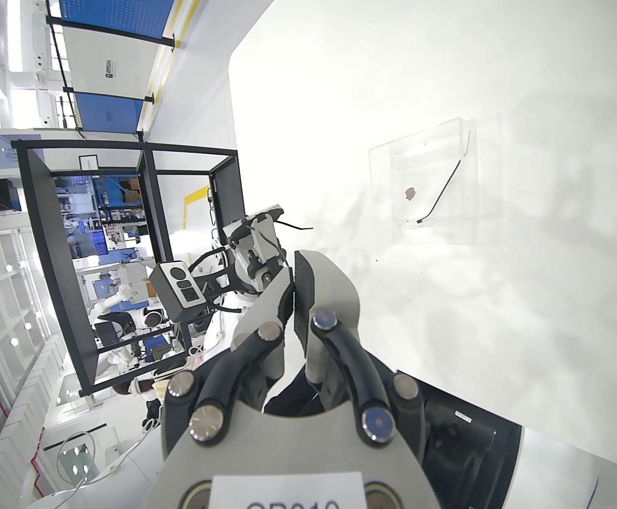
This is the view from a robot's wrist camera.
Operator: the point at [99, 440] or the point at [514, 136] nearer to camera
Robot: The point at [514, 136].
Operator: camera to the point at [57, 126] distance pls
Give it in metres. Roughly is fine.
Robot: 3.0 m.
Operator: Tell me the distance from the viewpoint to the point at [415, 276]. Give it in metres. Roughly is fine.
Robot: 0.3 m.
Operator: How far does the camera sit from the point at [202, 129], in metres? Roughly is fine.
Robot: 2.0 m.
